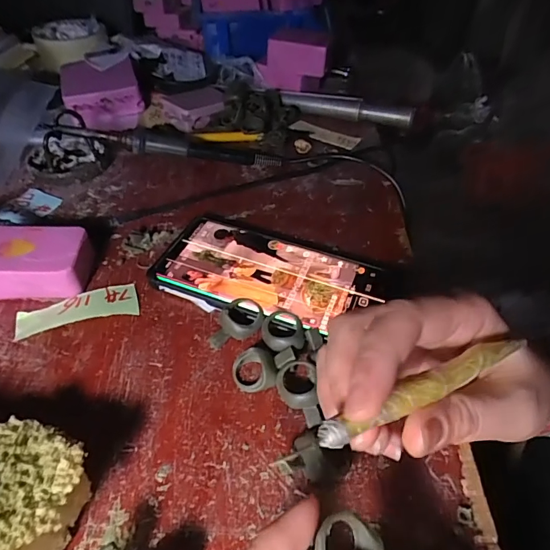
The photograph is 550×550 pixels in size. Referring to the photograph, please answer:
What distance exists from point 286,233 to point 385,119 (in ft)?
0.737

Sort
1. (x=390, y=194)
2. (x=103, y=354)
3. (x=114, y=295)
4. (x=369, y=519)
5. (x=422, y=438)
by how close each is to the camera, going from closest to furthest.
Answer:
(x=422, y=438), (x=369, y=519), (x=103, y=354), (x=114, y=295), (x=390, y=194)

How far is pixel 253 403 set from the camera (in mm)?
240

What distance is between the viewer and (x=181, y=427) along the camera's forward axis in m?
0.228

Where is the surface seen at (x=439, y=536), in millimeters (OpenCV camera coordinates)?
(75, 119, 195)

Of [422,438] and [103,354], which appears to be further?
[103,354]

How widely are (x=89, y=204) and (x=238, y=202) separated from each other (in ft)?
0.412

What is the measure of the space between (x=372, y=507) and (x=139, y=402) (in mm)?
133

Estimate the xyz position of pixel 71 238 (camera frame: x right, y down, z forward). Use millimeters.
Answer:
(-139, -25, 293)

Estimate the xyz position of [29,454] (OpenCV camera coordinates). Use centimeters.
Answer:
(-10.7, 7.8, 18.6)

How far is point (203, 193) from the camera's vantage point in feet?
1.249

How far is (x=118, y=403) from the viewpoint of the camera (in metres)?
0.237

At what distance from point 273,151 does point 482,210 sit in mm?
1393

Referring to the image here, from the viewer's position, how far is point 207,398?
241mm

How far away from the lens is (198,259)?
0.304 metres

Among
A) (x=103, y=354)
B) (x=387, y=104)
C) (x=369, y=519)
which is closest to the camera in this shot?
(x=369, y=519)

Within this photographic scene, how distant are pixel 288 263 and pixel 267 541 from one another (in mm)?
189

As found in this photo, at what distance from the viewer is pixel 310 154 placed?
17.05 inches

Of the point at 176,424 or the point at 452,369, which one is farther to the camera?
the point at 176,424

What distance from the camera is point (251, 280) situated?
11.51 inches

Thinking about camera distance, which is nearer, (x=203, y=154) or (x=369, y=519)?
(x=369, y=519)

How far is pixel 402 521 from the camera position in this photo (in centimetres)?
19.9

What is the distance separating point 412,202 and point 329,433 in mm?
1442
